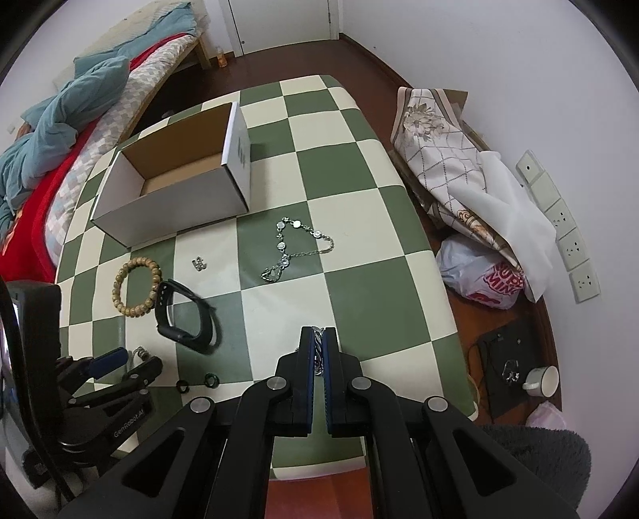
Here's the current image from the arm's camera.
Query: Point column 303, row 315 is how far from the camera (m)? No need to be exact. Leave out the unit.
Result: 0.20
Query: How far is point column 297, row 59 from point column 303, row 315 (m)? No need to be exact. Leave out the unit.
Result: 1.95
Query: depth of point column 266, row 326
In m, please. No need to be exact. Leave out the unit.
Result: 0.20
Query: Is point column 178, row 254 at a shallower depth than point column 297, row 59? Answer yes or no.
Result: yes
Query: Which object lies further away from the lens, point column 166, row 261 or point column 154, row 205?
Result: point column 166, row 261
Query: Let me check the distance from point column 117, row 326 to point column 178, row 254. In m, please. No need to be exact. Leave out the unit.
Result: 0.12
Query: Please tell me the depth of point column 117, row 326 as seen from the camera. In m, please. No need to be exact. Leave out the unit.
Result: 0.21
